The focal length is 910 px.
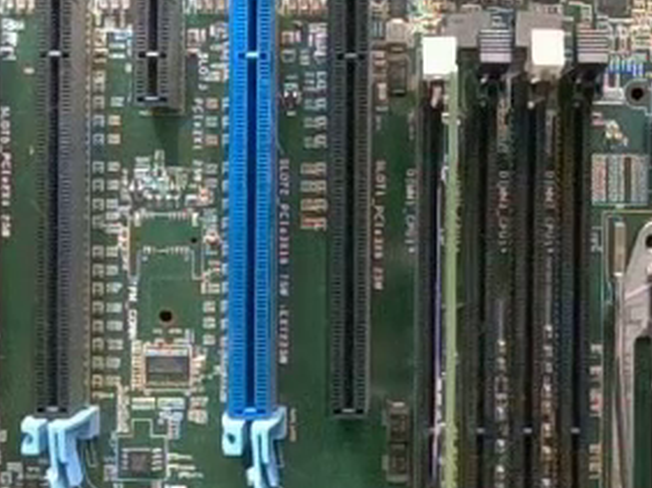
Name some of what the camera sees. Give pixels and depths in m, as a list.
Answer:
- motherboard (149, 306): 0.204 m

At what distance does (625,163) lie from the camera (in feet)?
0.64

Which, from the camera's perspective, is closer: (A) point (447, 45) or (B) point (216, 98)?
(A) point (447, 45)

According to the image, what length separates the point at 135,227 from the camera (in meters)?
0.20

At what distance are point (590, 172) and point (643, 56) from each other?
0.094 ft

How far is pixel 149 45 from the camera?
0.19m

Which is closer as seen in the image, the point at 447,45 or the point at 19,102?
the point at 447,45

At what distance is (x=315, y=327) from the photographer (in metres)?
0.20

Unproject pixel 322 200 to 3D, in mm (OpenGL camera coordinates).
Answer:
(0, 10, -201)

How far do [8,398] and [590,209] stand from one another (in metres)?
0.13

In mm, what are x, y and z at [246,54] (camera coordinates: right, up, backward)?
(-16, 40, -191)

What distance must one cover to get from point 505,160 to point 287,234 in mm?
50

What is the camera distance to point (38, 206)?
20.4 cm

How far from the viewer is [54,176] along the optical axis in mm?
199

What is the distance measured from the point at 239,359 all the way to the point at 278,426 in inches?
0.65

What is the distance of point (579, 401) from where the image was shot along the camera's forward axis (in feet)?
0.65

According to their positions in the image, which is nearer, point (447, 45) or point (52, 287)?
point (447, 45)

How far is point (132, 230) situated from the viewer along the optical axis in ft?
0.67
